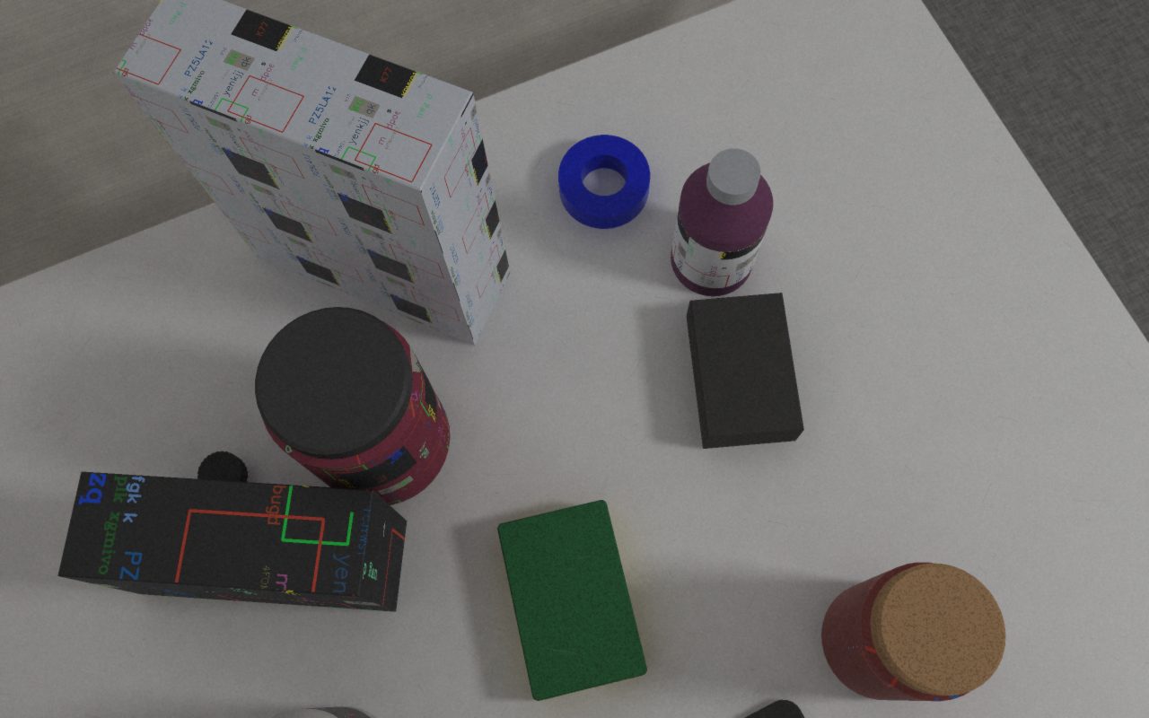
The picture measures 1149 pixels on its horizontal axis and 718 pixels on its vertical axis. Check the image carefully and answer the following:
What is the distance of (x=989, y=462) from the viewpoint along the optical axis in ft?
2.136

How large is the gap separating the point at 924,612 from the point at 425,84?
358 mm

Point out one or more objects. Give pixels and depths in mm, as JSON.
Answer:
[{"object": "jar", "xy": [915, 634], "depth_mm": 500}]

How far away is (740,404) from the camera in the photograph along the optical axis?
0.635 m

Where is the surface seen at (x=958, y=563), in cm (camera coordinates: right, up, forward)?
(24.0, -12.8, 63.2)

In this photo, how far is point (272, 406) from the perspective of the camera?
1.731 feet

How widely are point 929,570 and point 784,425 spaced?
145 mm

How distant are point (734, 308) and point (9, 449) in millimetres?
486

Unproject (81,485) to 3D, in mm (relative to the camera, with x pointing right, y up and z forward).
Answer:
(-270, -69, 553)

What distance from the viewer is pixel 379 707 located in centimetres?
61.2

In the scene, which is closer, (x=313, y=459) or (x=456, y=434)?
(x=313, y=459)

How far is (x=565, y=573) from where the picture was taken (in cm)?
60.8

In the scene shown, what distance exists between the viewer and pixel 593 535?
0.615 m

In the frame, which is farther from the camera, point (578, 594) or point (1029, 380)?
point (1029, 380)

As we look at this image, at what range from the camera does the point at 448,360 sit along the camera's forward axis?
2.234ft

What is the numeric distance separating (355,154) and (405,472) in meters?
0.198

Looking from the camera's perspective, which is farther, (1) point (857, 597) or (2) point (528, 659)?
(2) point (528, 659)

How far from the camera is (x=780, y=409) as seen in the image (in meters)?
0.633
